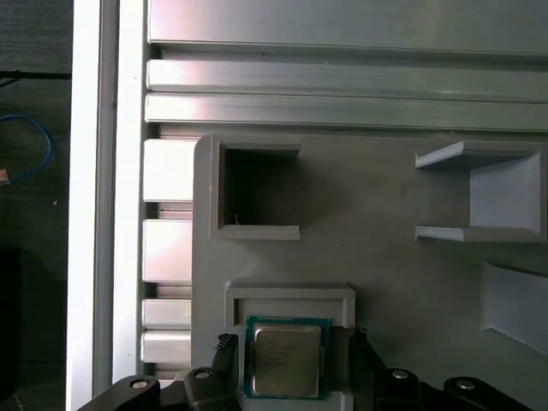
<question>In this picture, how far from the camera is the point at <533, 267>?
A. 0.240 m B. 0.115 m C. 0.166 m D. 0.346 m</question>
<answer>C</answer>
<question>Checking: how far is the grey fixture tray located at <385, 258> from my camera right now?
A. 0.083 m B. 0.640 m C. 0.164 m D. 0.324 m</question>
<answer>C</answer>
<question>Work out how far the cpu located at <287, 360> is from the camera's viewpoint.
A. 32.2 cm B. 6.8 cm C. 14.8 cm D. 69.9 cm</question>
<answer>C</answer>
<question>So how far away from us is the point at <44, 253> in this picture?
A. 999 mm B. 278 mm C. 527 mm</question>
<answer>A</answer>
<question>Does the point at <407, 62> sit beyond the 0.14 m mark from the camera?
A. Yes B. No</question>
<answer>A</answer>
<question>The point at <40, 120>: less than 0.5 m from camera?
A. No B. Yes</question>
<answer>A</answer>
